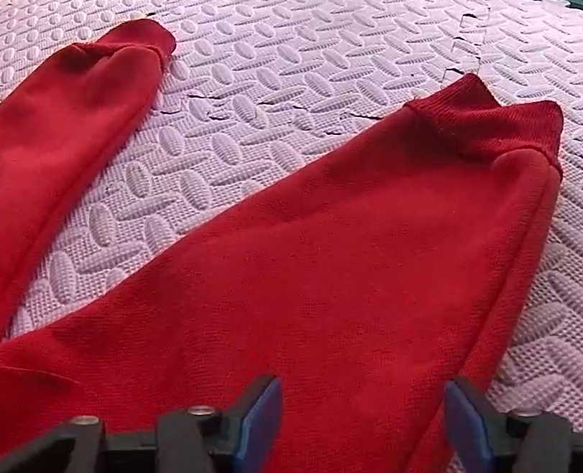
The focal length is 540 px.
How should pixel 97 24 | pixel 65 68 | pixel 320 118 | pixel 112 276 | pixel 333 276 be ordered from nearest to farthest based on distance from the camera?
pixel 333 276, pixel 112 276, pixel 320 118, pixel 65 68, pixel 97 24

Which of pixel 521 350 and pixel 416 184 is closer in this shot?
pixel 521 350

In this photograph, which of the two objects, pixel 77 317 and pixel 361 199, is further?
pixel 361 199

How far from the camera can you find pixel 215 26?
1.409ft

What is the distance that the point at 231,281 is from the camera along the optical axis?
0.687 feet

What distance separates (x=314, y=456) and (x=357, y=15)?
0.369 m

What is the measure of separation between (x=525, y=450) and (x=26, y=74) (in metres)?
0.477

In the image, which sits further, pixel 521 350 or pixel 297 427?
pixel 521 350

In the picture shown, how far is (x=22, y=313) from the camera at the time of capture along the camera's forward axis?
0.230 meters

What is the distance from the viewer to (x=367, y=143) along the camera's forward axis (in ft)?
0.858

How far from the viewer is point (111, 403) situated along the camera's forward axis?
0.183 metres

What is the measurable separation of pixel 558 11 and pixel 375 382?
43.0 centimetres

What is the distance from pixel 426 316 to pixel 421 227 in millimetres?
50

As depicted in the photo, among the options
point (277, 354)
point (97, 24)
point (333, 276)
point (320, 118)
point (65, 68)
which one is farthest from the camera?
point (97, 24)

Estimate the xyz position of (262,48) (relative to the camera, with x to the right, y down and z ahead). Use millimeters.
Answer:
(-25, -143, 390)

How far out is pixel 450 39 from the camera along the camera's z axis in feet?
1.264

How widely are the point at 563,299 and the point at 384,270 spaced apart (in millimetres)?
79

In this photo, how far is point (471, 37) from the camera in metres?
0.387

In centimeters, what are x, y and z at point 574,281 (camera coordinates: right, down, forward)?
(12.4, 1.9, 21.1)

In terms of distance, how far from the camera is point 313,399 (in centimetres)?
17.6

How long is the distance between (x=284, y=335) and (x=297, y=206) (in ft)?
0.222

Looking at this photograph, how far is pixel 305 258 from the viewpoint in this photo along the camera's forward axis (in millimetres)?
218

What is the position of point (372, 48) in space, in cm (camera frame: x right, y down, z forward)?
(5.7, -14.0, 37.7)
